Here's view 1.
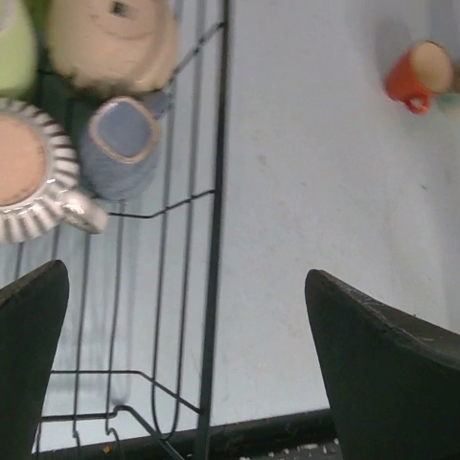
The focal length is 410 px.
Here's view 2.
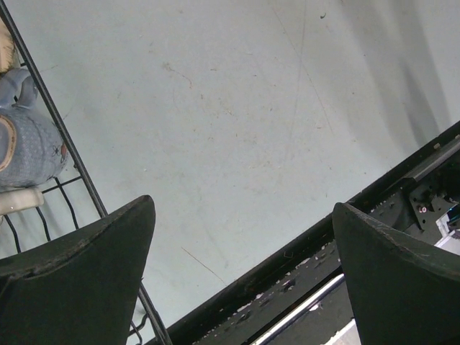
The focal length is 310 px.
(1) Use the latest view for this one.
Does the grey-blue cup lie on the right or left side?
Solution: Left.
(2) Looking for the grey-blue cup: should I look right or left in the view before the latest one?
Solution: Left.
